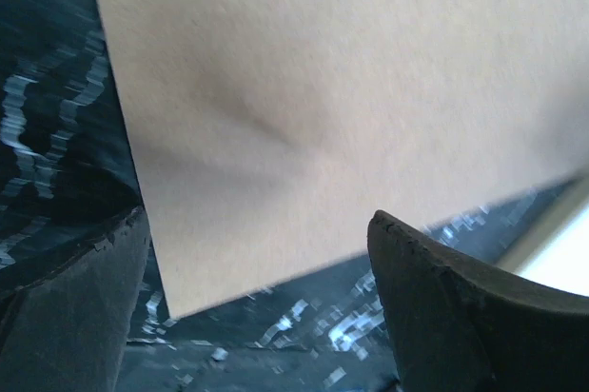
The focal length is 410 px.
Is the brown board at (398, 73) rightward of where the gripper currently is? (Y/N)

Y

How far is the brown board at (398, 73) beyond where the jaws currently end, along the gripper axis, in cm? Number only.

4.6

